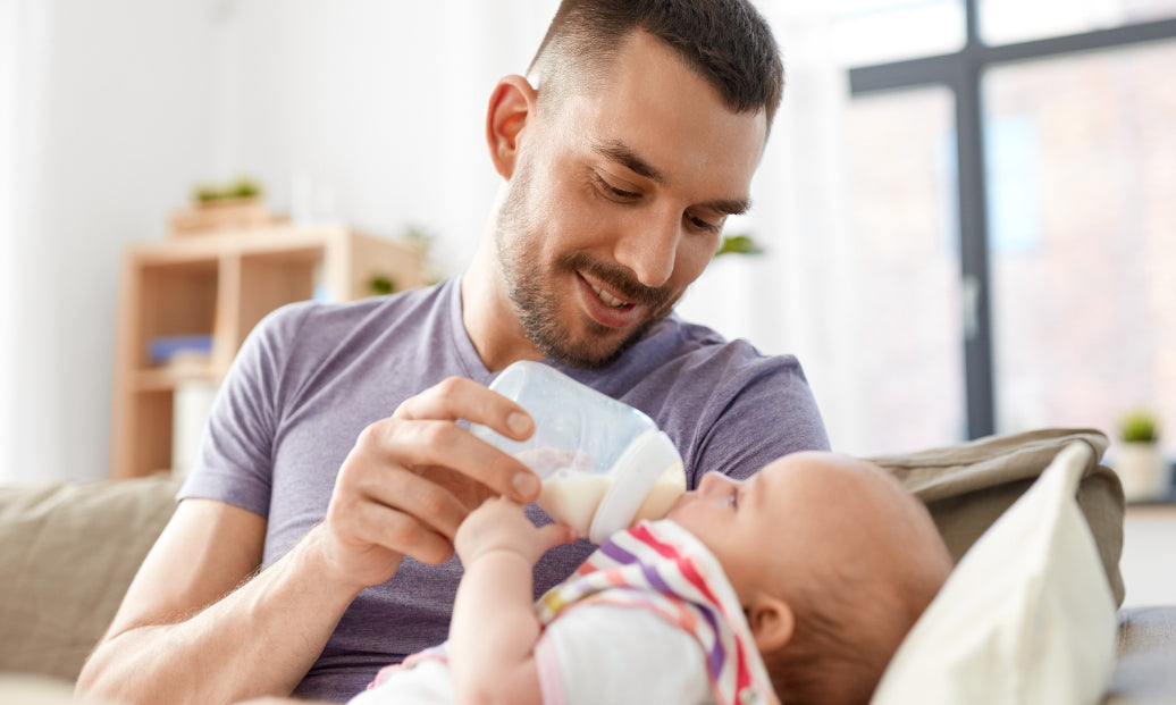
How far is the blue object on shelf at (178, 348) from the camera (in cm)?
349.8
